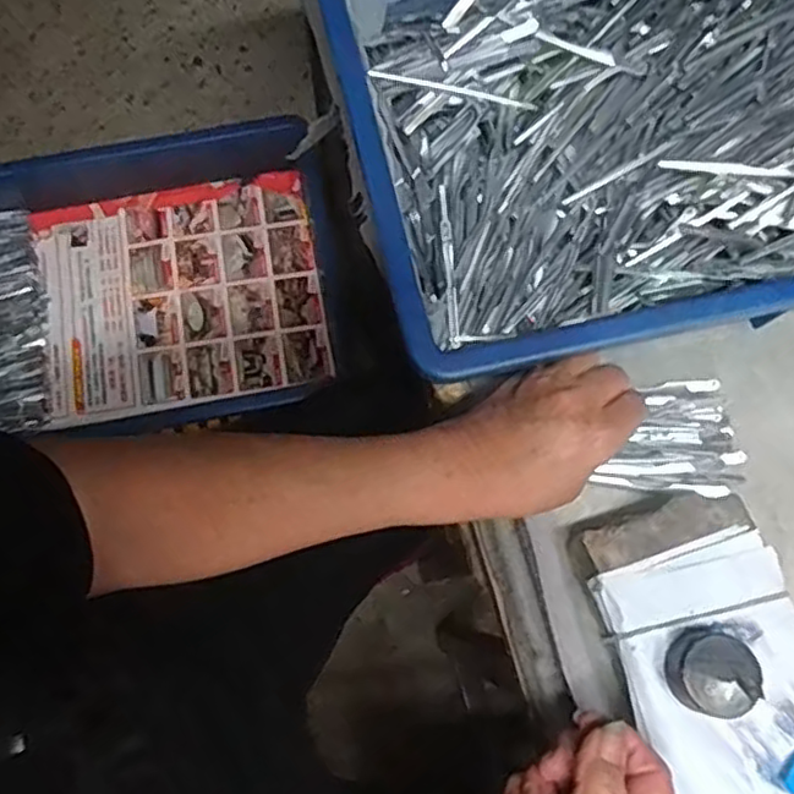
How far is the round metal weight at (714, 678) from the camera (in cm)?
37.1
